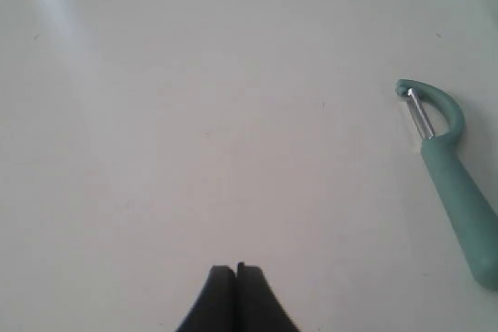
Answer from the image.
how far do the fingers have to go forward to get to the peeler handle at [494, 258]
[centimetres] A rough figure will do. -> 9 centimetres
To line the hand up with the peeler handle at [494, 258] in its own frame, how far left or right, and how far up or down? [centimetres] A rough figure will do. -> right by 12 centimetres, then down by 4 centimetres
